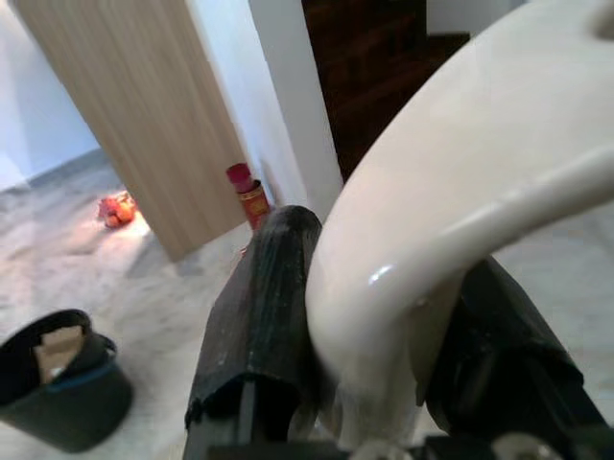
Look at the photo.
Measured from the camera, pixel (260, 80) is 107.5 centimetres away.
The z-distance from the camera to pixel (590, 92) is 5.9 centimetres.
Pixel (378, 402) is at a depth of 6.6 centimetres.
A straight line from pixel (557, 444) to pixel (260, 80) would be 110.8 centimetres long.
